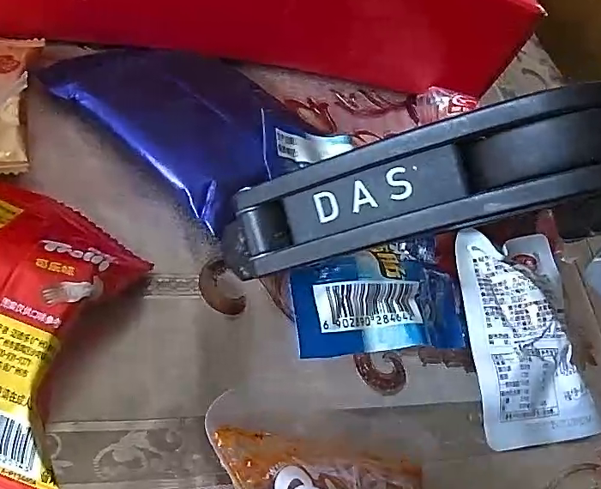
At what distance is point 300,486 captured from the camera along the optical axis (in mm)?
140

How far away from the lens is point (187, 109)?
23.0 centimetres

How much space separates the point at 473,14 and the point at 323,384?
0.18 meters

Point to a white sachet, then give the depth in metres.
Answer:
(528,341), 0.231 metres

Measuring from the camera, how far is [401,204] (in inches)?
4.72

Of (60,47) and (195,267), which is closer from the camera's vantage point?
(195,267)

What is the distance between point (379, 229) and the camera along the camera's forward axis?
0.406 ft

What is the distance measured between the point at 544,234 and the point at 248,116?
137 millimetres

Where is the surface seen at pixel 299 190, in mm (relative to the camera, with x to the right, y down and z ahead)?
(0, -11, 132)

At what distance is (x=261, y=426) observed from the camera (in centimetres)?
18.2

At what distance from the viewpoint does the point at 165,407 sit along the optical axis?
17.4 cm

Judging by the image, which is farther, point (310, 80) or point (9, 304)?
point (310, 80)

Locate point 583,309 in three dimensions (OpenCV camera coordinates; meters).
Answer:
(0.131, 0.026, 0.277)

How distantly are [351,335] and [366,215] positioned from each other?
7.8 cm

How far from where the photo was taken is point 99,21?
24.0 centimetres

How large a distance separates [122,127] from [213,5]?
0.226ft

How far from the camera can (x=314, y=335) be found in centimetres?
19.2

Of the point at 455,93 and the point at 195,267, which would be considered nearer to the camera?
the point at 195,267
